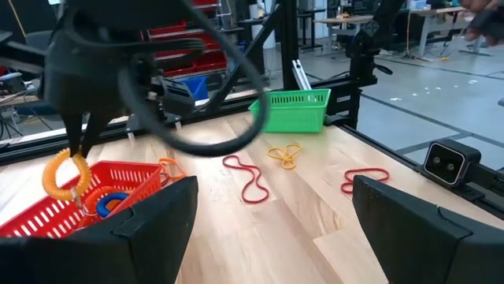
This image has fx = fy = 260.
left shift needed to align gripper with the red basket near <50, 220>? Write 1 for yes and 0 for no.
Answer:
1
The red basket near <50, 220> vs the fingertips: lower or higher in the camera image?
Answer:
In the camera image, the red basket near <50, 220> appears lower than the fingertips.
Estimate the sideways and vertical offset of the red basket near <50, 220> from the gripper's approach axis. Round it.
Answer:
Move the gripper 25 centimetres to the left and 13 centimetres down.
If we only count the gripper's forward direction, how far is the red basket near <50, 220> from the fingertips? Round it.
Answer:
The red basket near <50, 220>: 15 centimetres.
